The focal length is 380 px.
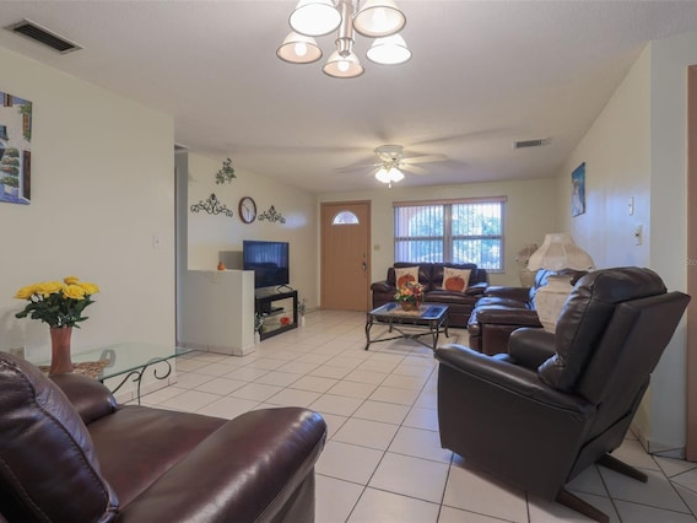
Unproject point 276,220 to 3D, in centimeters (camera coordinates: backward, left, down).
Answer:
(-608, 115, -65)

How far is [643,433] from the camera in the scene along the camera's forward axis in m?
2.22

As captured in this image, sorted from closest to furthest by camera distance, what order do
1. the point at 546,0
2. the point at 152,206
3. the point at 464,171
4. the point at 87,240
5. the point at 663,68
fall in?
the point at 546,0
the point at 663,68
the point at 87,240
the point at 152,206
the point at 464,171

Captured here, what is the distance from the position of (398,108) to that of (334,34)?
1152mm

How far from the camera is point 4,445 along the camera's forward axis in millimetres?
580

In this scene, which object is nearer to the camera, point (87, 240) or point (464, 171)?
point (87, 240)

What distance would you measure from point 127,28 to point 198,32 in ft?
1.19

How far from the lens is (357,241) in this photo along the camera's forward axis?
7.23m

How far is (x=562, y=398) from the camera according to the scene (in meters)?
1.50

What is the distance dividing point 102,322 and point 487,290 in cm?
439

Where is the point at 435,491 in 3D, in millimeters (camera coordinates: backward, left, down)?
(-1781, -396, 1058)

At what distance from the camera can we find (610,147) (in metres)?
2.96

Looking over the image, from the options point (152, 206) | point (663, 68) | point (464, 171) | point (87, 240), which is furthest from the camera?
point (464, 171)

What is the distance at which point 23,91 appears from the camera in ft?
7.22

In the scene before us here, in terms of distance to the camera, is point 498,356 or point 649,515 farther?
point 498,356

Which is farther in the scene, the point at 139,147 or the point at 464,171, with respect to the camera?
the point at 464,171

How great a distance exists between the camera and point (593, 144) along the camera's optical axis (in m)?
3.54

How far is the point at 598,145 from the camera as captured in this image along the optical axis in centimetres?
335

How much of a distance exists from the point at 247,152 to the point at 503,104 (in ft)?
9.03

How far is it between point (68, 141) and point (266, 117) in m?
1.48

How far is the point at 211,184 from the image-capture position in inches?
185

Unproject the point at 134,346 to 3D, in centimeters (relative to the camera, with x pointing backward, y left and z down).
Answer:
(-251, 143, 57)

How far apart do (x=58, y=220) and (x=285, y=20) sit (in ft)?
6.13
